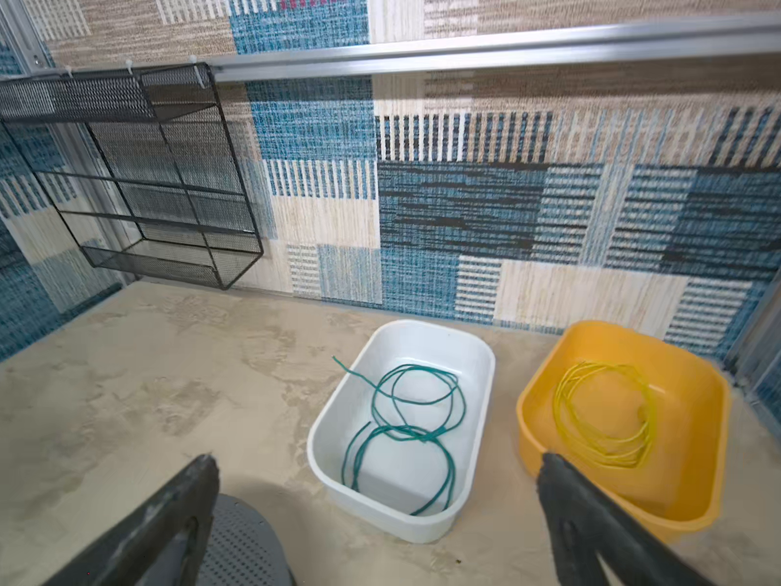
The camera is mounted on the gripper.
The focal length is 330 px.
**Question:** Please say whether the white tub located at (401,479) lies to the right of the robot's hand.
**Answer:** yes

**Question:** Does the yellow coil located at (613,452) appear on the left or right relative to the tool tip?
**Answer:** right

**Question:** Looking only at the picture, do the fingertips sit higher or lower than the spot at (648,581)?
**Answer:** higher

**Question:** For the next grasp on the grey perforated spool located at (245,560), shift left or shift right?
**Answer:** left

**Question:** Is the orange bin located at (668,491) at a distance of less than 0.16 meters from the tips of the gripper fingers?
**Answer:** no

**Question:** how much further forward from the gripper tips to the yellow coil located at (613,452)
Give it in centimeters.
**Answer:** about 18.9 centimeters

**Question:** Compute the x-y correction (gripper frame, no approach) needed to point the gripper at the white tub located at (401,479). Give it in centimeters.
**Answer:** right by 2.8 centimeters; down by 24.9 centimeters

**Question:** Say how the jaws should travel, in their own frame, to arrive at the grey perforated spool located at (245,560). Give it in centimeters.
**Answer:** left by 10.0 centimeters; down by 19.9 centimeters; forward by 7.7 centimeters

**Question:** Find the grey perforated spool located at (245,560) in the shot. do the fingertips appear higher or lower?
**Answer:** higher

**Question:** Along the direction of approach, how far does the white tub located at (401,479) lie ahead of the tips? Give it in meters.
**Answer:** about 0.173 meters

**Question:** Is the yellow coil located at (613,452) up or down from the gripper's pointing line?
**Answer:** down

